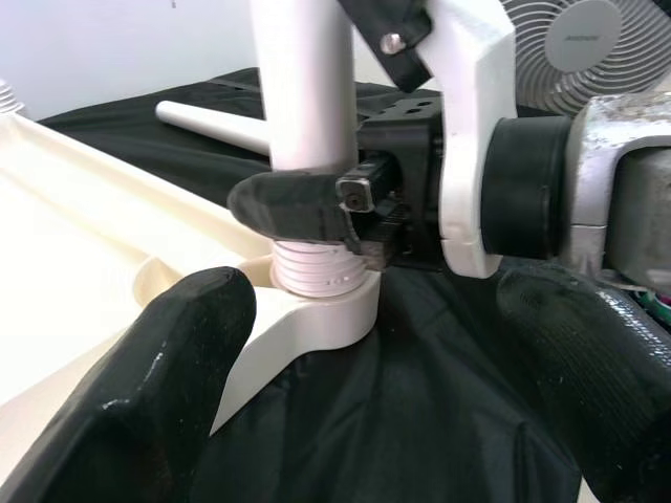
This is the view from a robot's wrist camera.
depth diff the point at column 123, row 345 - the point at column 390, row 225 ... -73 millimetres
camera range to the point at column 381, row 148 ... 137 millimetres
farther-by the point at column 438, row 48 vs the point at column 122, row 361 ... 43 millimetres
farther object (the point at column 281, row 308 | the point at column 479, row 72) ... the point at column 281, row 308
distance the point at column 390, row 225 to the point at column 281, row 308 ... 75 millimetres
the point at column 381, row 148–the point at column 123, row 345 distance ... 97 millimetres
